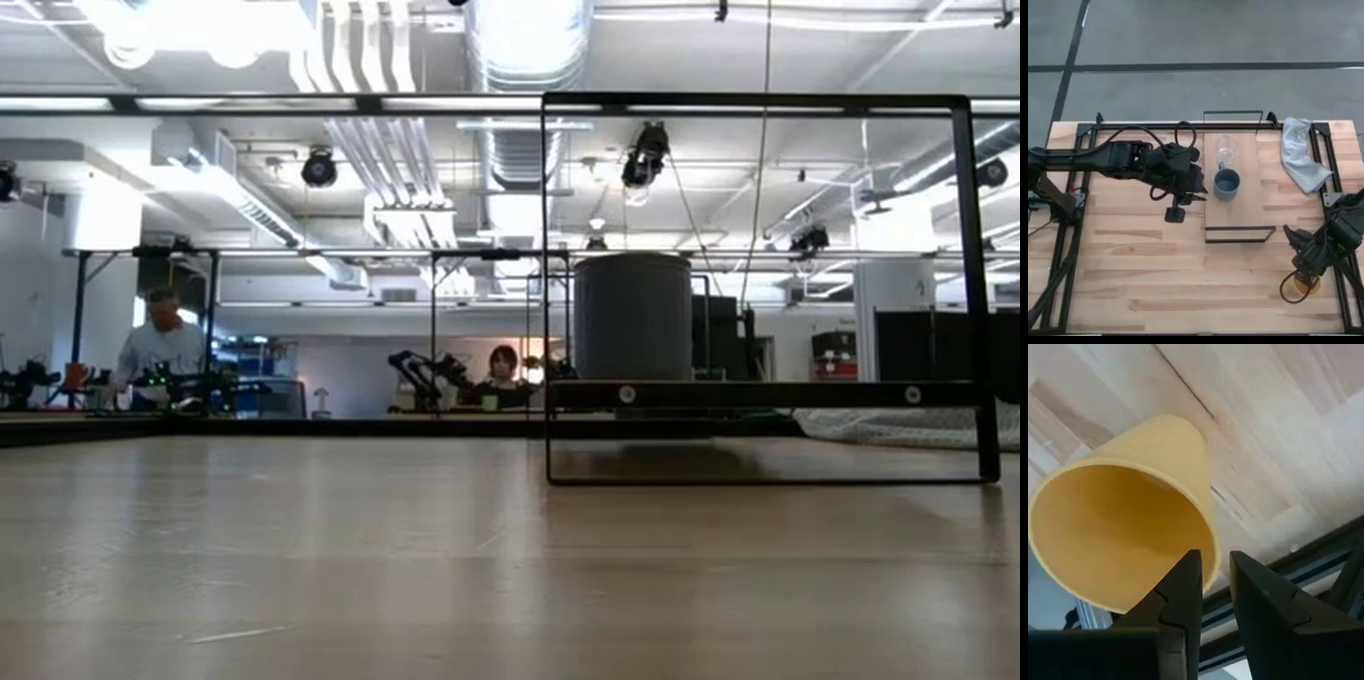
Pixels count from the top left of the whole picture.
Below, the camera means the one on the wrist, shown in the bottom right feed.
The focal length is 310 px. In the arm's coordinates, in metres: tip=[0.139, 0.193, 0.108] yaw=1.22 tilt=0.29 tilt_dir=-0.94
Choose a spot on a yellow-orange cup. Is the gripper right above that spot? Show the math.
Yellow-orange cup: pixel (1120, 512)
Going straight down, the gripper lands at: (1237, 442)
Gap right in the picture ≈ -0.063 m
Gap up in the picture ≈ -0.025 m
Picture right, in the arm's axes = (cos(yaw), sin(yaw)) = (cos(1.22), sin(1.22)) = (0.344, 0.939)
Picture up, in the arm's axes = (-sin(yaw), cos(yaw)) = (-0.939, 0.344)
Move = gap right * picture right + gap up * picture up = -0.063 * (0.344, 0.939) + (-0.025) * (-0.939, 0.344) = (0.002, -0.068) m
Goal = tip + move = (0.139, 0.193) + (0.002, -0.068) = (0.141, 0.125) m
Length of the move = sqrt(0.002^2 + (-0.068)^2) = 0.068 m
Lined up (within 0.02 m)? 0.068 >= 0.02, so no
